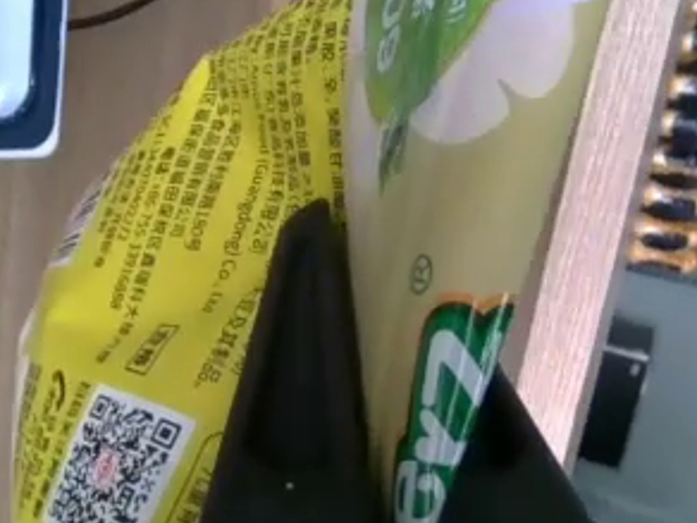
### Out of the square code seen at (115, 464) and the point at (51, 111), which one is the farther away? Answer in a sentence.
The point at (51, 111) is deeper.

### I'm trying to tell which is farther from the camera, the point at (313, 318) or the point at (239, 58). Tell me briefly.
The point at (239, 58).

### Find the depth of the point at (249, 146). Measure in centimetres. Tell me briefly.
Somewhere near 11.1 cm.

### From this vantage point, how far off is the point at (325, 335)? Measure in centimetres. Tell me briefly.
Approximately 8.6 cm.

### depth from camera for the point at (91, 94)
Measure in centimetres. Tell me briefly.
About 39.0 cm.

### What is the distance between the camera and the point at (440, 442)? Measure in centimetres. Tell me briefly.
Maybe 7.1 cm.

